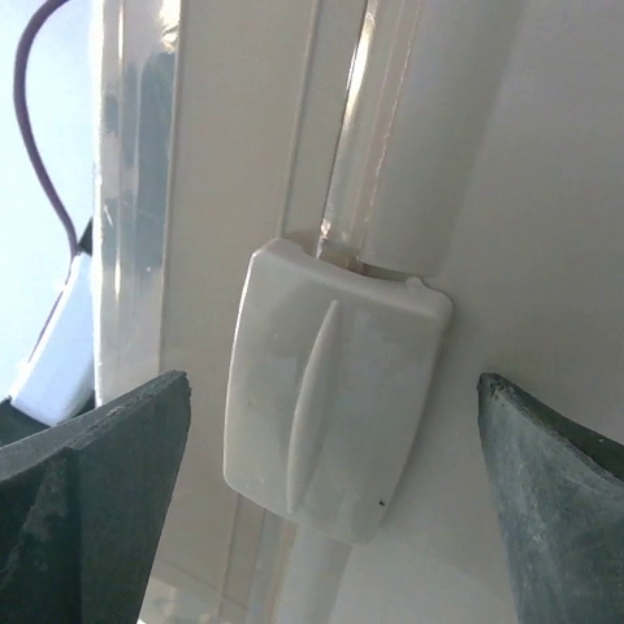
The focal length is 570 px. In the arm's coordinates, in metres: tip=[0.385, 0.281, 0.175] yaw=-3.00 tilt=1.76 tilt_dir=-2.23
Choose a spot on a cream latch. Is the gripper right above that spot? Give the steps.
Cream latch: pixel (329, 363)
Going straight down, the gripper lands at: (427, 404)
Error right in the picture ≈ 0.006 m (measured parallel to the ground, though from here the point appears left of the landing spot)
Error up in the picture ≈ -0.013 m (measured parallel to the ground, though from here the point appears above the landing spot)
Picture right, in the arm's axes = (cos(yaw), sin(yaw)) = (cos(-3.00), sin(-3.00)) = (-0.990, -0.141)
Picture up, in the arm's axes = (-sin(yaw), cos(yaw)) = (0.141, -0.990)
Move = error right * picture right + error up * picture up = 0.006 * (-0.990, -0.141) + (-0.013) * (0.141, -0.990) = (-0.008, 0.012) m
Target = tip + move = (0.385, 0.281) + (-0.008, 0.012) = (0.377, 0.293) m
Distance to move = sqrt((-0.008)^2 + 0.012^2) = 0.014 m
Lined up (within 0.02 m)? 0.014 < 0.02, so yes
